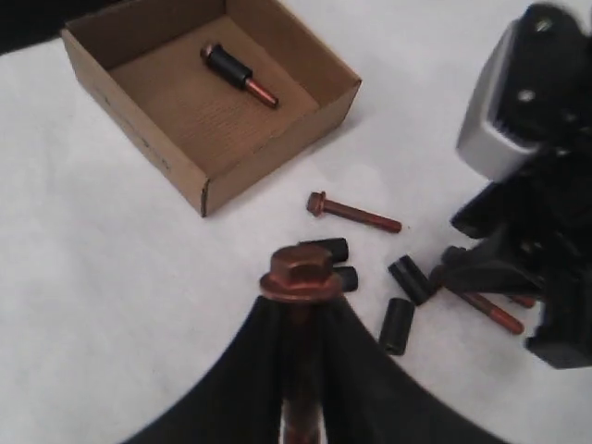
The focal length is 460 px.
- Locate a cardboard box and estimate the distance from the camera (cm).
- (282, 148), 31.4cm
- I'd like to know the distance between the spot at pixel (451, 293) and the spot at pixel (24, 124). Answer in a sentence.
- It's about 31.6cm.
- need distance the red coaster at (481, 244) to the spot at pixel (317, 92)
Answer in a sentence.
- I can't find the red coaster in this picture.
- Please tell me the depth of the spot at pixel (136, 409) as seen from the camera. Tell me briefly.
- Estimated at 25.6cm.
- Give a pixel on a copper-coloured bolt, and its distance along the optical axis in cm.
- (298, 277), 10.5cm
